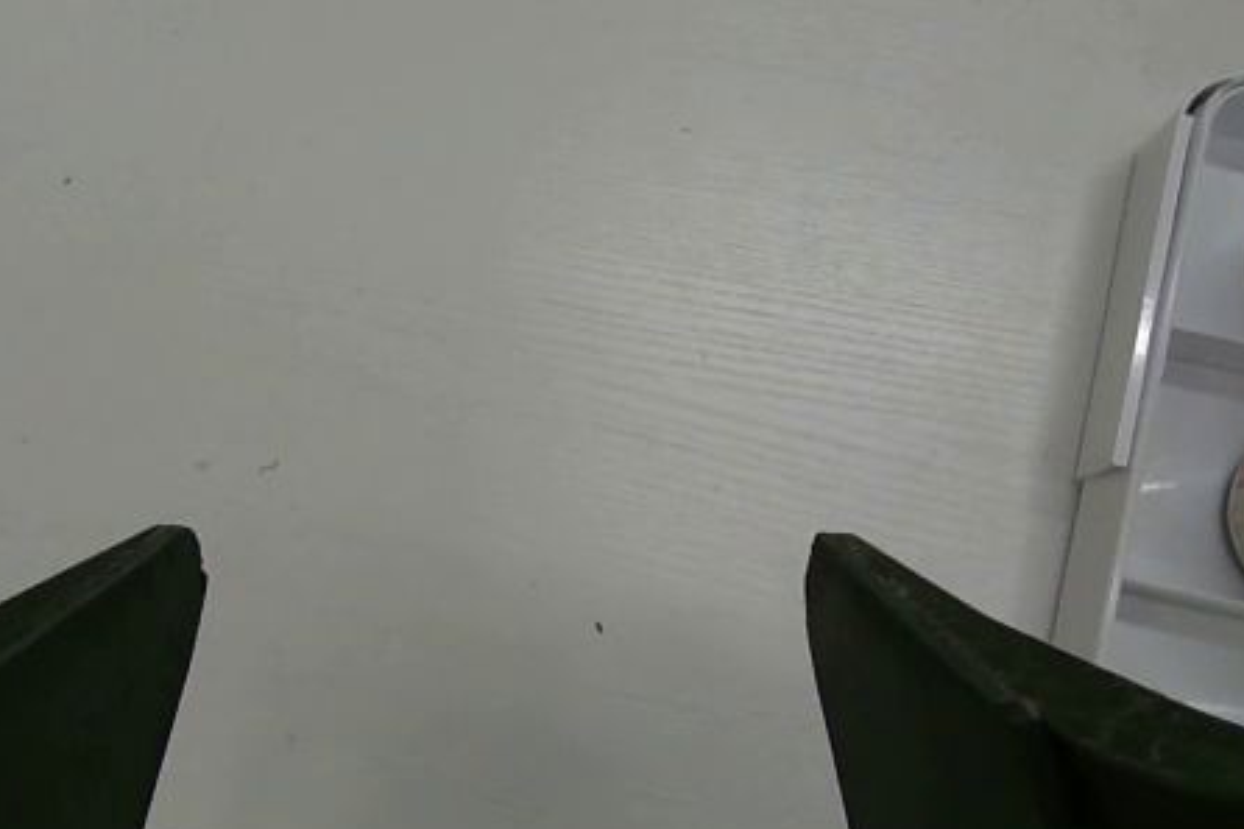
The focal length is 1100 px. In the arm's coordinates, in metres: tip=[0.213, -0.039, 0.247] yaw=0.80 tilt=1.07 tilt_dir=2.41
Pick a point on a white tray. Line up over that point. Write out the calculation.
White tray: pixel (1200, 378)
Where the gripper would land: (573, 603)
Gap right in the image ≈ 0.211 m
Gap up in the image ≈ 0.074 m
Image right, in the arm's axes = (cos(yaw), sin(yaw)) = (cos(0.80), sin(0.80)) = (0.697, 0.717)
Image up, in the arm's axes = (-sin(yaw), cos(yaw)) = (-0.717, 0.697)
Move = gap right × image right + gap up × image up = 0.211 × (0.697, 0.717) + 0.074 × (-0.717, 0.697) = (0.094, 0.203) m
Goal = tip + move = (0.213, -0.039) + (0.094, 0.203) = (0.307, 0.164) m
Distance to move = √(0.094² + 0.203²) = 0.224 m
Lined up before moving (within 0.02 m)? 0.224 ≥ 0.02, so no
